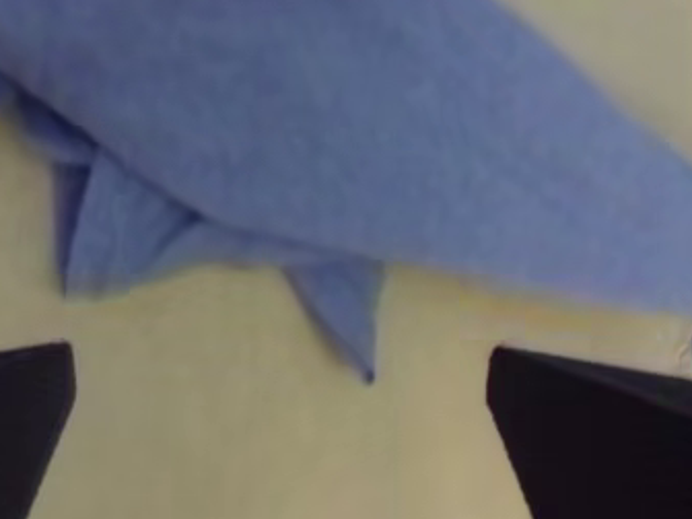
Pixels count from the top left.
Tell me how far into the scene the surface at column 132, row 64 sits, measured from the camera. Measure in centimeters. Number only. 22.8
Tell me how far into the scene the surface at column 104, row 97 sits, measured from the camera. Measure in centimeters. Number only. 22.5
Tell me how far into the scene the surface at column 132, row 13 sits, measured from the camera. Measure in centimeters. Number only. 22.4
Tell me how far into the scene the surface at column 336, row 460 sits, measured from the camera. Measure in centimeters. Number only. 35.1
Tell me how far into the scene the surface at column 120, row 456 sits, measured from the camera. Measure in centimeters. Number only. 27.1
